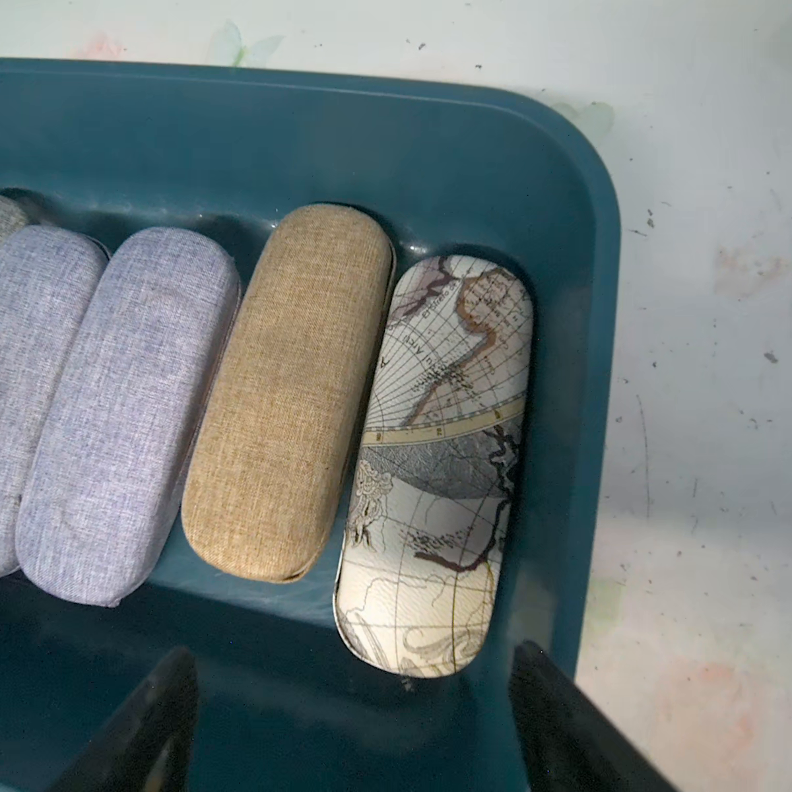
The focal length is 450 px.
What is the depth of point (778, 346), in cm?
19.5
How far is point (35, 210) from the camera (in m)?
0.247
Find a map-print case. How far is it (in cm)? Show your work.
Pixel: (436, 466)
Opposite edges: (359, 451), (517, 480)
Size in pixels = √((517 - 359)² + (480 - 451)²) = 161 px
Physical size ≈ 6.1 cm
Depth = focal length × physical size / size in pixels = 450 × 6.1 / 161 = 17.0 cm
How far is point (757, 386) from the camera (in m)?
0.194
